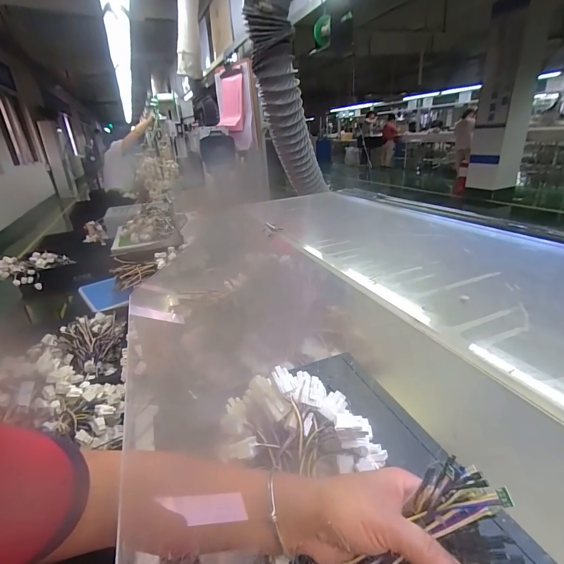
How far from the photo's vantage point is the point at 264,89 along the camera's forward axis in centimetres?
60.0

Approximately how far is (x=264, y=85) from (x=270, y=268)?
0.340m

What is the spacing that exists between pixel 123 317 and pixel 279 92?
0.958m

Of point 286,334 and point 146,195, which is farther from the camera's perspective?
point 146,195

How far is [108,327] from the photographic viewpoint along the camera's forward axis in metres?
1.139

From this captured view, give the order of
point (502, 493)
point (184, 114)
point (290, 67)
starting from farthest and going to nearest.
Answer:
point (184, 114) → point (290, 67) → point (502, 493)

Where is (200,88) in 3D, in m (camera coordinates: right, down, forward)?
(-0.465, -1.096, 1.808)

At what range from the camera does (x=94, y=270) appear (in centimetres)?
190.2

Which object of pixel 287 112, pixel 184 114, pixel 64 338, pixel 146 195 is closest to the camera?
pixel 287 112

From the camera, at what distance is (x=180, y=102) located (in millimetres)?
1498

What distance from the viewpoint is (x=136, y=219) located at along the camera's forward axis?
5.087ft

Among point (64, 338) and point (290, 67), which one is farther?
point (64, 338)

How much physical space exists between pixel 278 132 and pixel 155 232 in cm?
101.7

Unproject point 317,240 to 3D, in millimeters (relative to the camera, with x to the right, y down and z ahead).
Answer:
(128, -150, 1168)

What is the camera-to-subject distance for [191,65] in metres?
1.374

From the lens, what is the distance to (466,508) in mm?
218

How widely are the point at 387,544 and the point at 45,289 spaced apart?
83.11 inches

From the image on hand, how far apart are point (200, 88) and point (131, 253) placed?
1.076 m

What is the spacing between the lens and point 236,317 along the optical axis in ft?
1.897

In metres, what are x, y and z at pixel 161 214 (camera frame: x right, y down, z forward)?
(-0.581, -0.323, 1.544)

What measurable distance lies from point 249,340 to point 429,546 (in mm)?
398

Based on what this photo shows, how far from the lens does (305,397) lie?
0.336m
